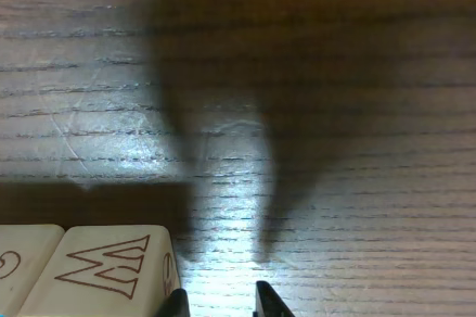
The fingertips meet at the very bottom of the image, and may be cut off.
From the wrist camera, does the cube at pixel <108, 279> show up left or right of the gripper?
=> left
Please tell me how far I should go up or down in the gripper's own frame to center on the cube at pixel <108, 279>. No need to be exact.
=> up by 17 mm
